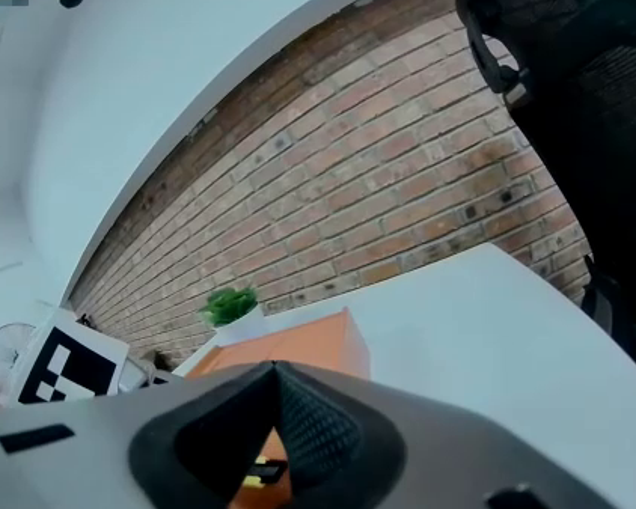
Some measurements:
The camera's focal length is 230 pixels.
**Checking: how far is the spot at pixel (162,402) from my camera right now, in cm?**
5.4 centimeters from the camera.

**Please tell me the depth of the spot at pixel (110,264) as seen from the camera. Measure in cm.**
Approximately 114.7 centimeters.

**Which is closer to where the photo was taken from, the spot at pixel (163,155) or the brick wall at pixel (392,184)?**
The brick wall at pixel (392,184) is closest.

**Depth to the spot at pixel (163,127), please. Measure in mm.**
594 millimeters from the camera.

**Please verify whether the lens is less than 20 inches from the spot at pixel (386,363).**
Yes

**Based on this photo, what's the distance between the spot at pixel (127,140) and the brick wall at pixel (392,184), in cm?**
approx 99.0 centimeters

